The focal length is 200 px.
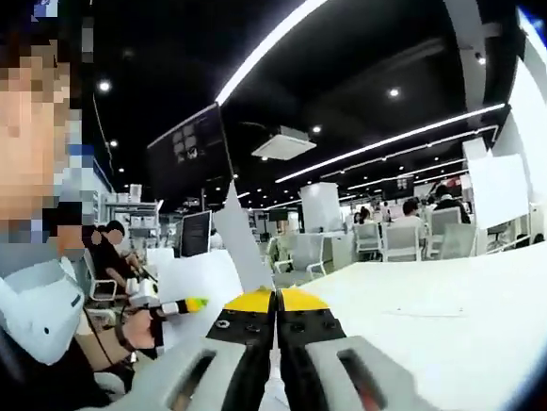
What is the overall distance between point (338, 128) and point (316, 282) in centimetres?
343.2

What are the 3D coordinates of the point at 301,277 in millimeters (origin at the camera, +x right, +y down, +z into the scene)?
(347, 894, 2330)

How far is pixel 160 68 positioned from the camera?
171.2cm

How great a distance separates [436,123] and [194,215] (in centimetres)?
433.9

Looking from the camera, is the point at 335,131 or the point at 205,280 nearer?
the point at 205,280

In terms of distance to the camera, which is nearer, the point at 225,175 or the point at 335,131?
the point at 225,175

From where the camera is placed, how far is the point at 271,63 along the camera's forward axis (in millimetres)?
1980

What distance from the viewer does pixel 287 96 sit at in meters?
2.649

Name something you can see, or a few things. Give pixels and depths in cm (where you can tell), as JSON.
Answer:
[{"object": "dark screen", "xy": [195, 141], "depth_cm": 84.4}, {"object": "white table", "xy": [444, 302]}]

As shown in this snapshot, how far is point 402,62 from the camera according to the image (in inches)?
66.55

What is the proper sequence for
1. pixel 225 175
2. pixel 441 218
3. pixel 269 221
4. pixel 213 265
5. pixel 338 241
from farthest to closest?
pixel 269 221, pixel 338 241, pixel 441 218, pixel 225 175, pixel 213 265

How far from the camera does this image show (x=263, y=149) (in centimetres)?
362.8

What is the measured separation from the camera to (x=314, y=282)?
3.049 feet

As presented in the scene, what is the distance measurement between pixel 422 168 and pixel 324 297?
6.691 meters

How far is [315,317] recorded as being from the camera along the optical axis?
88 mm

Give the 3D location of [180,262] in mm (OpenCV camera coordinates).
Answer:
(-215, 133, 410)

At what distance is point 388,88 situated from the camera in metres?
2.266

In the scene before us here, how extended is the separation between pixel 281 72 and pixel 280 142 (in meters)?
1.402
